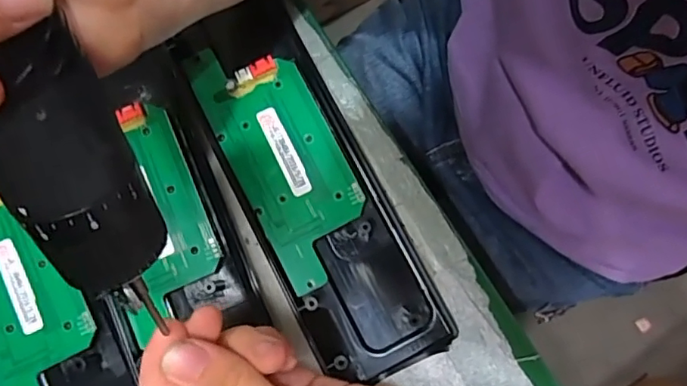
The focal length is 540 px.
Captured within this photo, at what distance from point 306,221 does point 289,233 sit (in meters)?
0.011

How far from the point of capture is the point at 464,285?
0.287 meters

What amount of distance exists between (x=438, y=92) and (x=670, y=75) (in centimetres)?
20.5

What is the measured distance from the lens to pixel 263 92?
0.286 metres

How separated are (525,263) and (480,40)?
18.0 cm

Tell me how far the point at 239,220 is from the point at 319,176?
1.94 inches

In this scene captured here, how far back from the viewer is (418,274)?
0.932 ft

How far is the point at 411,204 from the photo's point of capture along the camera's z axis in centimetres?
29.4

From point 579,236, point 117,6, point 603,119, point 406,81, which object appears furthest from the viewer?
point 406,81

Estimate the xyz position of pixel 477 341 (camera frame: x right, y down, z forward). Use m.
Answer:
(0.069, 0.077, 0.283)

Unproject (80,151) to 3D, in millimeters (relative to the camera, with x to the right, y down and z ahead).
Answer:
(-65, -10, 134)

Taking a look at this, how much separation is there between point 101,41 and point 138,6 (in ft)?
0.045

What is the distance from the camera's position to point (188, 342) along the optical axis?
0.203 meters

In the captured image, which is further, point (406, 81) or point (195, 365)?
point (406, 81)

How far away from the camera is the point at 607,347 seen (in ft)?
3.532

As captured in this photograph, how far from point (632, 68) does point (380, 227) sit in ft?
0.505

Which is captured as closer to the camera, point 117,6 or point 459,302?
point 117,6

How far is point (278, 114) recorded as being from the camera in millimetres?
286

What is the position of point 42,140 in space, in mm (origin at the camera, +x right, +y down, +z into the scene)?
(-70, -12, 127)

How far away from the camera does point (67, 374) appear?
27.6 cm

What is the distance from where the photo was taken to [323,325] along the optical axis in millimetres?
277

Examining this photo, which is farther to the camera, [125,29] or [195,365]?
[195,365]

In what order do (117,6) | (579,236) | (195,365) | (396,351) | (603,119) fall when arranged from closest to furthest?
(117,6) < (195,365) < (396,351) < (603,119) < (579,236)
